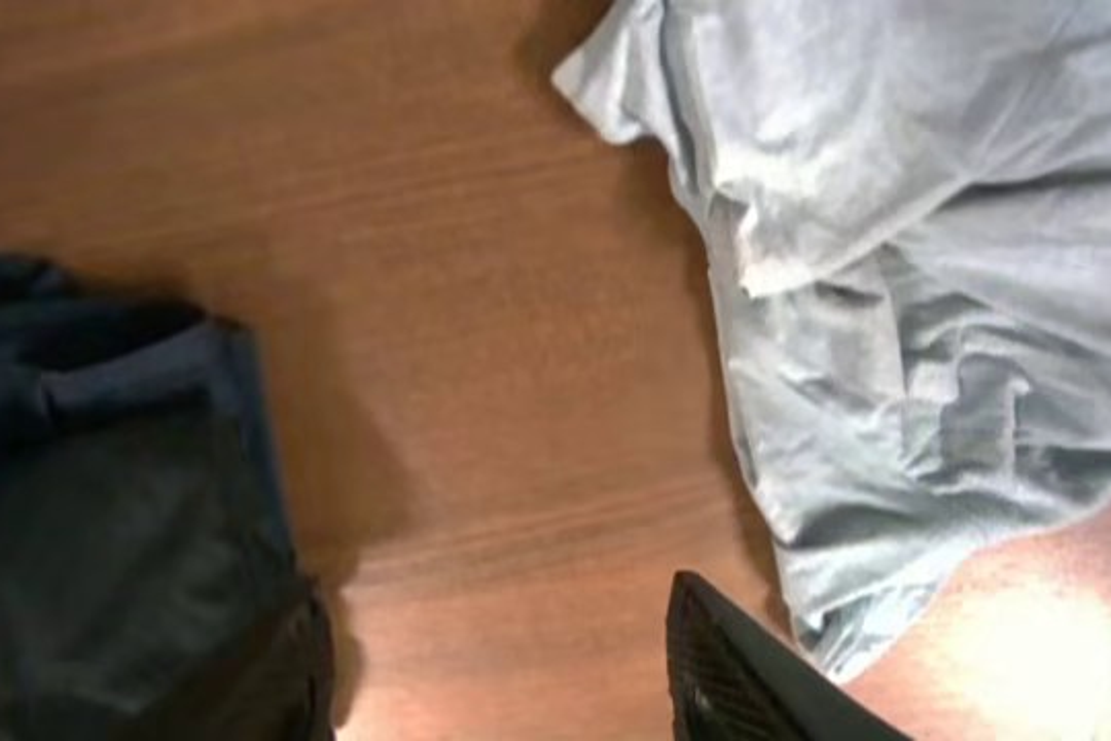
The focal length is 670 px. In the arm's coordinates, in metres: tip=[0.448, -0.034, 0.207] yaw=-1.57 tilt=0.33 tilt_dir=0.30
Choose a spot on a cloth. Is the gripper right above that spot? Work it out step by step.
Cloth: at (943, 363)
Going straight down, the gripper lands at: (549, 378)
Error right in the picture ~ 0.173 m
Error up in the picture ~ 0.011 m
Picture right, in the arm's axes = (cos(yaw), sin(yaw)) = (cos(-1.57), sin(-1.57)) = (0.001, -1.000)
Picture up, in the arm's axes = (-sin(yaw), cos(yaw)) = (1.000, 0.001)
Move = error right * picture right + error up * picture up = 0.173 * (0.001, -1.000) + 0.011 * (1.000, 0.001) = (0.011, -0.173) m
New position = tip + move = (0.448, -0.034) + (0.011, -0.173) = (0.459, -0.207) m
Length of the move = sqrt(0.011**2 + (-0.173)**2) = 0.173 m
Lined up (within 0.02 m)? 0.173 >= 0.02, so no
